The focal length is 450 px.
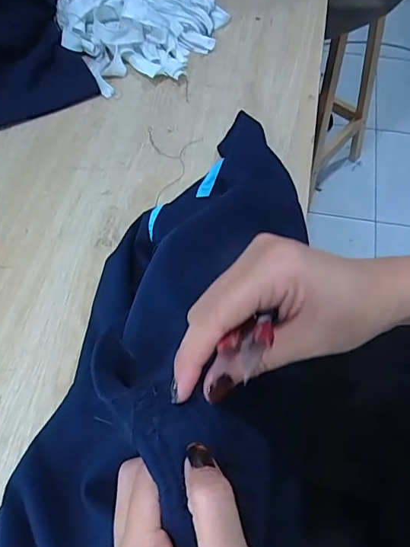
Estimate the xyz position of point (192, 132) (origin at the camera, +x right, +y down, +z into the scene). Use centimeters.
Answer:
(-1.4, -16.0, 51.4)

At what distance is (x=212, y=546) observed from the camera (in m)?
0.19

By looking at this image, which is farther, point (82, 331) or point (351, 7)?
point (351, 7)

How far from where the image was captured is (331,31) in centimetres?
86.7

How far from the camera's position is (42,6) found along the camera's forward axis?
20.96 inches

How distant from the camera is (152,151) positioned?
503 millimetres

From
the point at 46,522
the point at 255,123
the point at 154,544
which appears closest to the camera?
the point at 154,544

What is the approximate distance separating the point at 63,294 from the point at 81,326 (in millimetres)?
38

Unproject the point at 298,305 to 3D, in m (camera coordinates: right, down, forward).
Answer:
(0.046, 0.016, 0.222)

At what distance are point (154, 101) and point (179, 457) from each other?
436 mm

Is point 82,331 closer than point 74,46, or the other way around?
point 82,331

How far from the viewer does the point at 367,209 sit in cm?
141.0

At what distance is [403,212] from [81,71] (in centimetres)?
114.5

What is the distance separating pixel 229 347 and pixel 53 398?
220 millimetres

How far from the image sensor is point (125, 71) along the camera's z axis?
55.2 cm

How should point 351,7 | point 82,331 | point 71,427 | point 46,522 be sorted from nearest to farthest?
1. point 46,522
2. point 71,427
3. point 82,331
4. point 351,7

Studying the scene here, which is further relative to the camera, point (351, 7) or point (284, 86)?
point (351, 7)

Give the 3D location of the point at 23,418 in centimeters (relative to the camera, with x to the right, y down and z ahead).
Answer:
(-14.8, 11.8, 36.9)

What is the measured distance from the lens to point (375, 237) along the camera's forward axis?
4.572ft

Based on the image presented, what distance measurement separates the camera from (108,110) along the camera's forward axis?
0.53 meters

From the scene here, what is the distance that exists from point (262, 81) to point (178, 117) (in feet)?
0.39

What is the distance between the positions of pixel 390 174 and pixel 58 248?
1306 millimetres

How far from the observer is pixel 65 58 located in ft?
1.81
